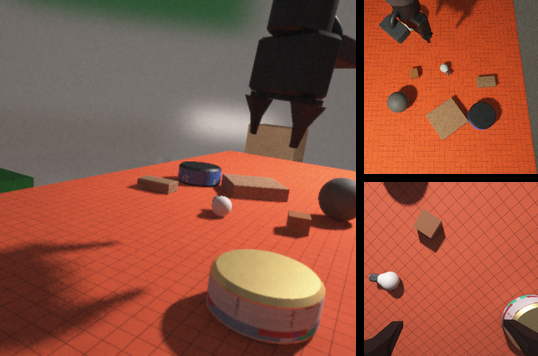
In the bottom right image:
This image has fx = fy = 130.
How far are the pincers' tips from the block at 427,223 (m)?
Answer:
~0.131 metres
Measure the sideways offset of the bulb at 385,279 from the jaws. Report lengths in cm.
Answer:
left 8.8 centimetres
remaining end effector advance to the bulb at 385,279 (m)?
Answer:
~0.099 metres
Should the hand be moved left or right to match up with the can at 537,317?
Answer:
right
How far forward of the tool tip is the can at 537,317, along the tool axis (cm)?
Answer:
~8.2 centimetres
